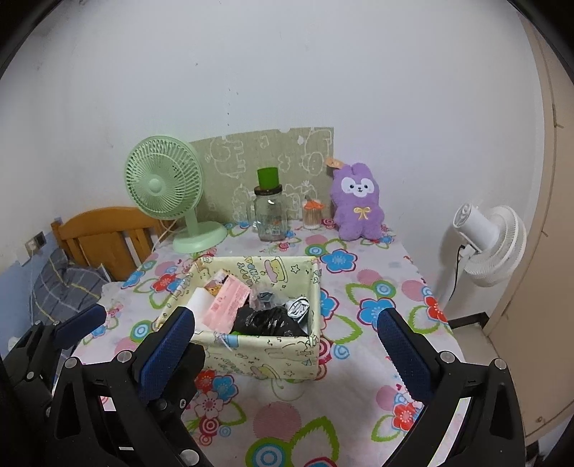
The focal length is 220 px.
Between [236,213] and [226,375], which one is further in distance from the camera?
[236,213]

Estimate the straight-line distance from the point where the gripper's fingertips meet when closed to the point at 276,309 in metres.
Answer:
0.15

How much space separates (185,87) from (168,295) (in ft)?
1.97

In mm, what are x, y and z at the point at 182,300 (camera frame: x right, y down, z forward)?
(-147, 77, 285)

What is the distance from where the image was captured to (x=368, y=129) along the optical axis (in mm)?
546

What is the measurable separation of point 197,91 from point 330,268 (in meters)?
0.63

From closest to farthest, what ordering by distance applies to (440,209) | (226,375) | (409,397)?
(409,397) < (226,375) < (440,209)

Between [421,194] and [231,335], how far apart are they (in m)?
0.71

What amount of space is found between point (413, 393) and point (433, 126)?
74.8 cm

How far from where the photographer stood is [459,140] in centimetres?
51.0

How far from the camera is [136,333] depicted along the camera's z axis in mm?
326

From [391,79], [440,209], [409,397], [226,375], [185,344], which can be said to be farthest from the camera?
[440,209]

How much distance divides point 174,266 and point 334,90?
646mm

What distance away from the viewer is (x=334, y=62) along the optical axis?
17.74 inches

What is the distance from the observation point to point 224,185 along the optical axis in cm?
66.5

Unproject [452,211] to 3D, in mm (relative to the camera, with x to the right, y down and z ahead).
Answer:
(618, -128, 638)

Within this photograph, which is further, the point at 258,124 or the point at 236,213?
the point at 236,213

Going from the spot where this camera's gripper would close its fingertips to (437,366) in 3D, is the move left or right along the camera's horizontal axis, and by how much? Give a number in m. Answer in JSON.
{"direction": "right", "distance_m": 0.054}

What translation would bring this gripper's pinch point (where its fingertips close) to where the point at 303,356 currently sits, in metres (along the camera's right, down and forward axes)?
(0.018, 0.082, 0.087)

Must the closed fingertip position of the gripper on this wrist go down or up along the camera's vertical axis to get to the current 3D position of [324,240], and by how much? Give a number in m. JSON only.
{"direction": "up", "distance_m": 0.051}

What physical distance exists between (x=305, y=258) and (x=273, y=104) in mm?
466

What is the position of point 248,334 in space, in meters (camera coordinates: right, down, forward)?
(-0.048, 0.112, 0.263)

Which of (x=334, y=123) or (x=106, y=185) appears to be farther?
(x=106, y=185)

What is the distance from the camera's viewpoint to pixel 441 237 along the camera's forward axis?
693 millimetres

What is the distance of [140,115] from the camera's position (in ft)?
1.75

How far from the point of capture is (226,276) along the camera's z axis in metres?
0.32

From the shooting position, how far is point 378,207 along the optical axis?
545 mm
